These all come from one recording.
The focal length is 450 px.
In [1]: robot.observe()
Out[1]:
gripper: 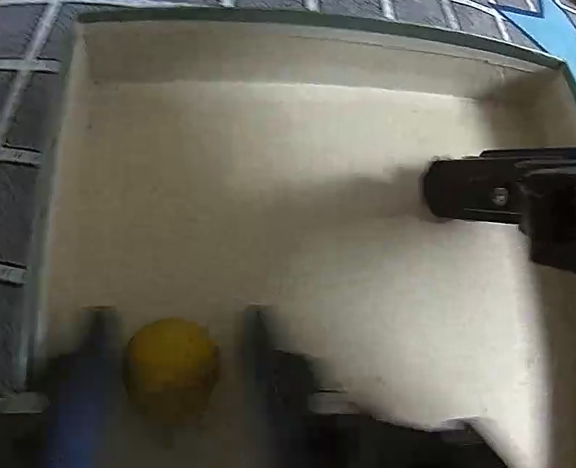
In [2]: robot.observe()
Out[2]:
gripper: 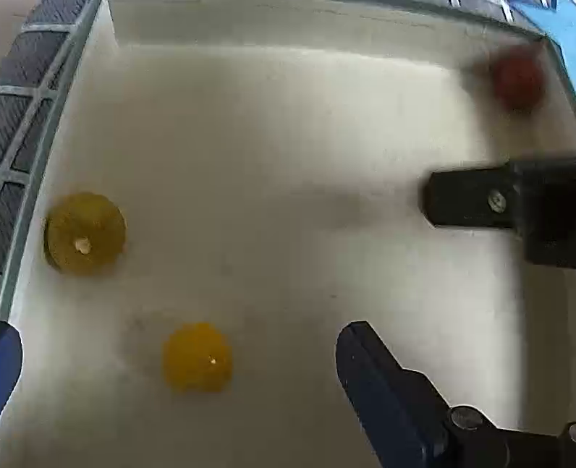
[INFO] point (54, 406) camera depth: 124 mm
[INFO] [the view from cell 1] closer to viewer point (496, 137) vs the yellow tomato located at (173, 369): the yellow tomato located at (173, 369)
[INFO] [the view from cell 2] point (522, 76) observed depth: 185 mm
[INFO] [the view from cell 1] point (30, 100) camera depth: 145 mm
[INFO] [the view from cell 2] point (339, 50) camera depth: 194 mm
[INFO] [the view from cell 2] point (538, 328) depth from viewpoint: 157 mm
